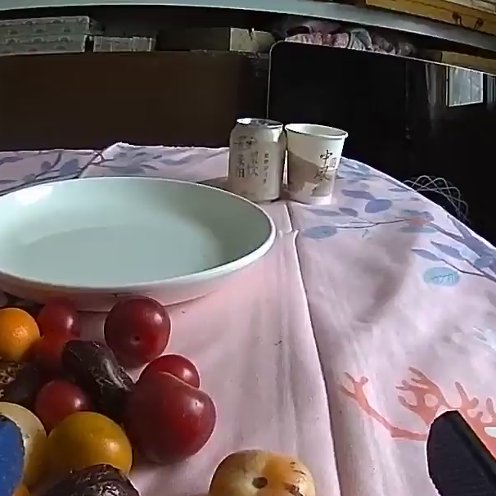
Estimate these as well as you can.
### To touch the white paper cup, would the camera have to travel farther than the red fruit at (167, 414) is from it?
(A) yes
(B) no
A

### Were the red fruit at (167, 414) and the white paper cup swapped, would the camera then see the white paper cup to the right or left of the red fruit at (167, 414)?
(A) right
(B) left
B

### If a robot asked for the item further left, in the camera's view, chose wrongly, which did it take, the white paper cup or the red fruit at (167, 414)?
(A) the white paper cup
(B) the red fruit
A

